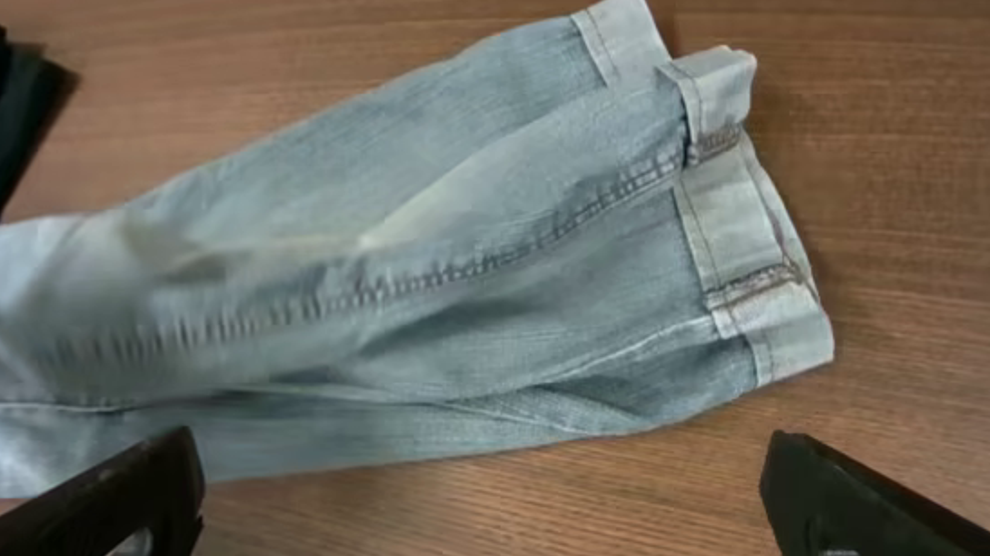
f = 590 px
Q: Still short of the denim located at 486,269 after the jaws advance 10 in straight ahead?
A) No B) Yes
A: A
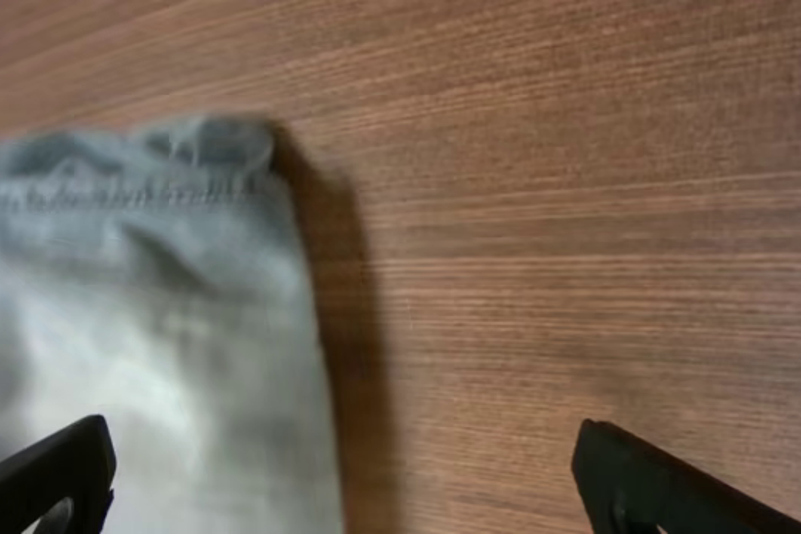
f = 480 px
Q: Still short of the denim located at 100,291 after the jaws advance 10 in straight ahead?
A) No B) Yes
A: A
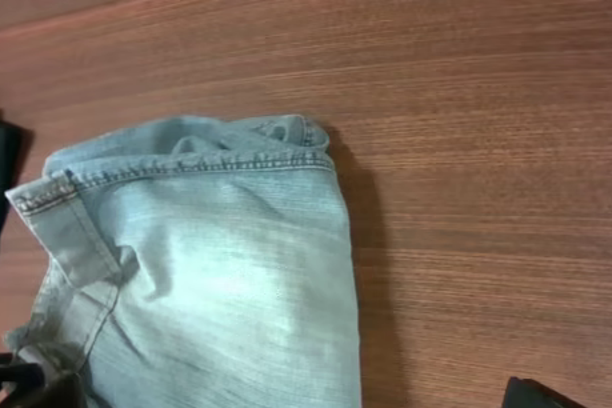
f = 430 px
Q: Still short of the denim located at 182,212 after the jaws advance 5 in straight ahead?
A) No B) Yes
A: B
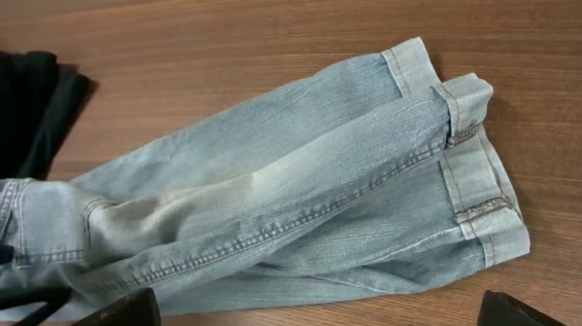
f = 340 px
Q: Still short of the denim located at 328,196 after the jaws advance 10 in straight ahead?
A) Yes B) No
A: B
